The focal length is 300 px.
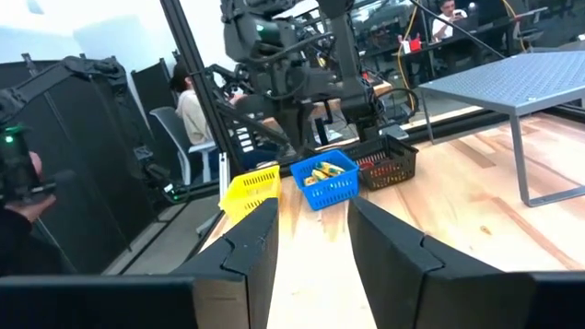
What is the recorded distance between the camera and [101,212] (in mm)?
2548

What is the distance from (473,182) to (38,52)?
3150 millimetres

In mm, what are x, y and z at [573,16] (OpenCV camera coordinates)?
(3403, -1796, 3604)

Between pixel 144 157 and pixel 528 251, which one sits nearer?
pixel 528 251

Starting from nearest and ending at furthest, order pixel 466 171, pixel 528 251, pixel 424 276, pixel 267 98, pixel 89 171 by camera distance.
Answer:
pixel 424 276 → pixel 528 251 → pixel 267 98 → pixel 466 171 → pixel 89 171

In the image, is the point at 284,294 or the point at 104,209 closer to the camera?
the point at 284,294

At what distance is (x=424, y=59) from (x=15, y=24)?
3982mm

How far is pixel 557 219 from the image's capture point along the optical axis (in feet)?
1.144

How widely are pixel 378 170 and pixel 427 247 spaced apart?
1.605ft

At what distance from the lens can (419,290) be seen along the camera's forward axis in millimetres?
60

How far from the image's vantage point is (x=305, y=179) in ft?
2.140

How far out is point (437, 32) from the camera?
3.527 meters

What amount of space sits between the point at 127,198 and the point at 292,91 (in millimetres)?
2901

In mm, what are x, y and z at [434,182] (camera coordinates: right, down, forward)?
(247, 30, 520)

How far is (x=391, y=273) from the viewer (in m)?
0.073

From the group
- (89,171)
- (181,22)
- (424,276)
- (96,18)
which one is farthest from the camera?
(96,18)

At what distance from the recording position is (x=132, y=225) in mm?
2840

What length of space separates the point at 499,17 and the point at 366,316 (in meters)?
4.505

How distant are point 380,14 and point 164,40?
8.739 ft

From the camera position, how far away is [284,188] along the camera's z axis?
28.01 inches

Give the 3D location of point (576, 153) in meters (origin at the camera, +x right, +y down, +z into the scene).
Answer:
(0.441, -0.017, 0.461)

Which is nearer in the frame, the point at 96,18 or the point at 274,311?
the point at 274,311

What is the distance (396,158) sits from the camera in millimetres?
538
